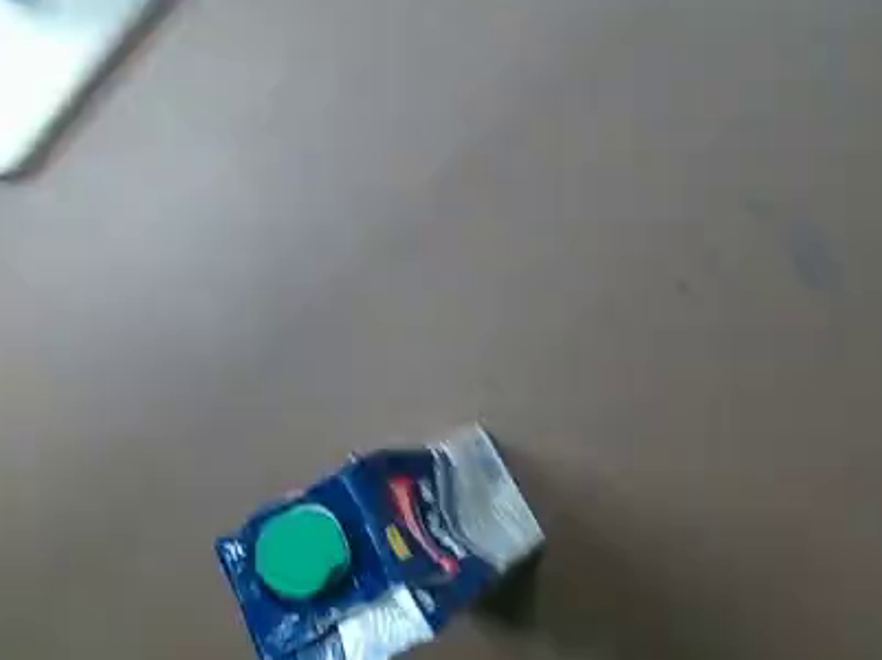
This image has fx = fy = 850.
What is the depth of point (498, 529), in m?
0.431
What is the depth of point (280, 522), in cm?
31.0
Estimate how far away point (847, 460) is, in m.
0.457
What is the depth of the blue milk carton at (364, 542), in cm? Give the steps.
Real size ≈ 7.1 cm
Edges: (327, 475), (422, 644)
Apparent size = √((422 - 327)² + (644 - 475)²) = 194 px
Depth = focal length × real size / apparent size = 850 × 7.1 / 194 = 31.1 cm
